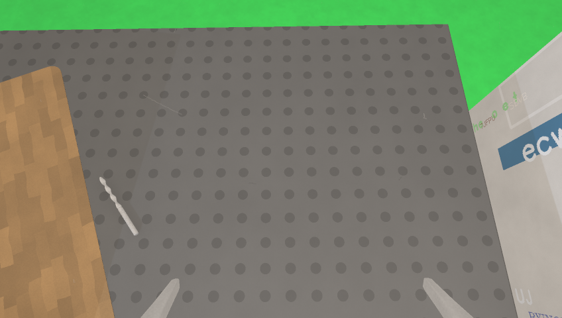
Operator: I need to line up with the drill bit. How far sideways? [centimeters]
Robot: 12.7 cm to the left.
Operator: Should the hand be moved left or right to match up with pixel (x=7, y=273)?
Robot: Left.
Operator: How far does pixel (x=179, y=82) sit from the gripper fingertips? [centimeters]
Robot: 21.1 cm.
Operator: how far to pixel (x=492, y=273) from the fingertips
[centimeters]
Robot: 16.9 cm.
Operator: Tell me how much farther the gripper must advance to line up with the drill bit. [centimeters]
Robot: 10.8 cm.
